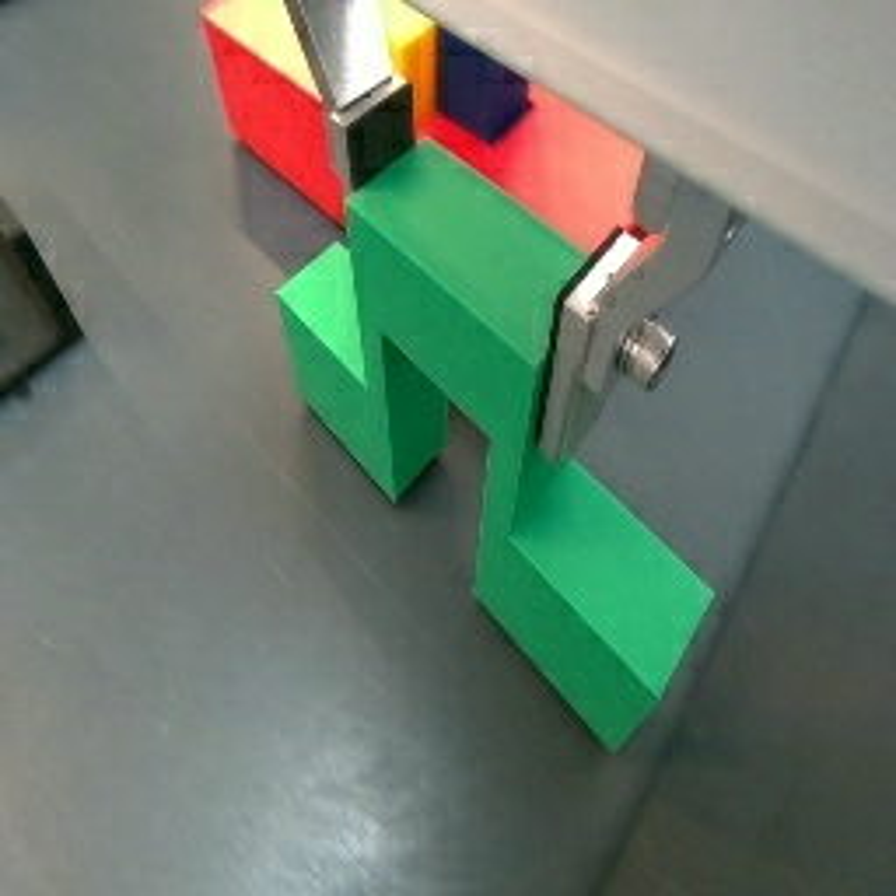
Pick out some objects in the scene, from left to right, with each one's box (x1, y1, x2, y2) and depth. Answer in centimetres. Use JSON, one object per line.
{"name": "red box", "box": [203, 0, 644, 248], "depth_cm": 22.5}
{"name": "dark blue block", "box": [438, 28, 528, 144], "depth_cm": 22.2}

